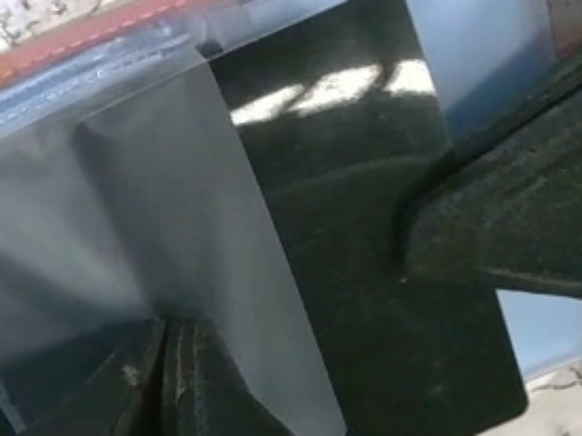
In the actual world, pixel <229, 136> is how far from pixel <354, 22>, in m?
0.027 metres
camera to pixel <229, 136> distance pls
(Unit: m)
0.147 metres
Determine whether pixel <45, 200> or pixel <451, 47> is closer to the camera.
pixel <45, 200>
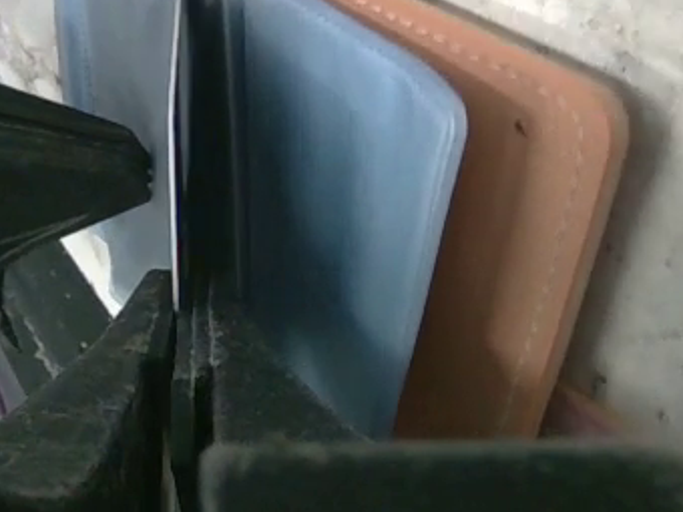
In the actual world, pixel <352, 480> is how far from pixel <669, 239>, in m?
0.073 metres
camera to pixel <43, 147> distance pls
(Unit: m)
0.161 metres
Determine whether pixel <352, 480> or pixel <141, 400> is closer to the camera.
pixel <352, 480>
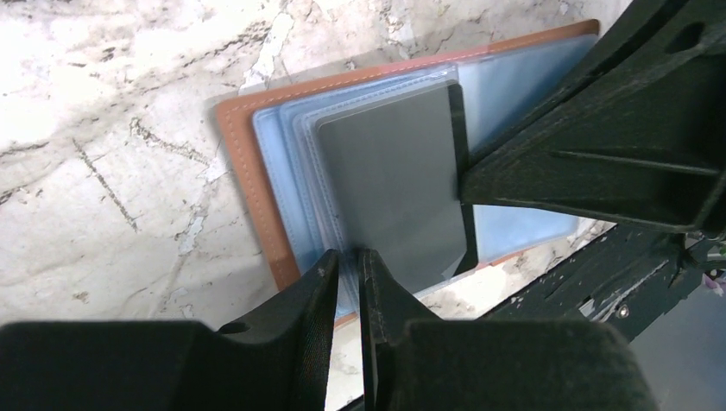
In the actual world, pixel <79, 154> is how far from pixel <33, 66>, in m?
0.025 metres
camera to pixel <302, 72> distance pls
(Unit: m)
0.137 metres
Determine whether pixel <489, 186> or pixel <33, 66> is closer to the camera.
pixel <33, 66>
